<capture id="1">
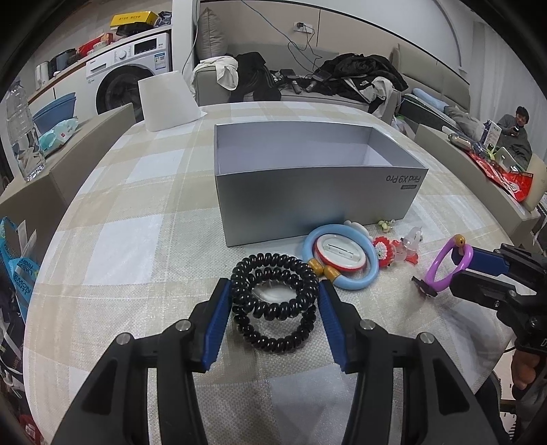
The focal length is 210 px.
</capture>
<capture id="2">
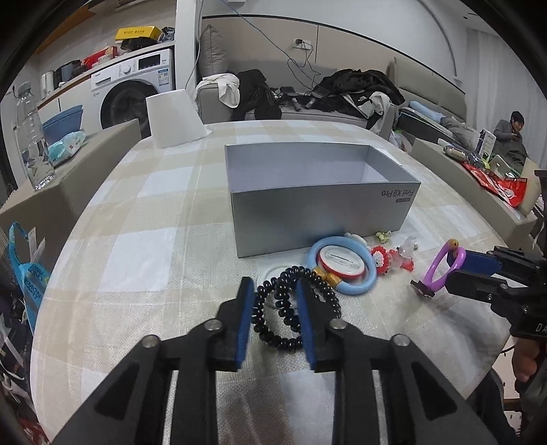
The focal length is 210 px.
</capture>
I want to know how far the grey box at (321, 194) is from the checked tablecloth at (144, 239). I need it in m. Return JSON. {"estimate_m": 0.173}
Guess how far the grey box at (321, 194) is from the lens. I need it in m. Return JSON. {"estimate_m": 0.150}
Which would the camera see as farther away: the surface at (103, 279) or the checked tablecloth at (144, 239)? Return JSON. {"estimate": "checked tablecloth at (144, 239)"}
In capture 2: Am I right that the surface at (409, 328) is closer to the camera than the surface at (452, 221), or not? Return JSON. {"estimate": true}
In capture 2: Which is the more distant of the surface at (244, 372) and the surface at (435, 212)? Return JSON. {"estimate": "surface at (435, 212)"}
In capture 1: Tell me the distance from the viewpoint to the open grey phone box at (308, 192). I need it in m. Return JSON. {"estimate_m": 0.138}
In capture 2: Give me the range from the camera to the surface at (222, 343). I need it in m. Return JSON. {"estimate_m": 0.070}
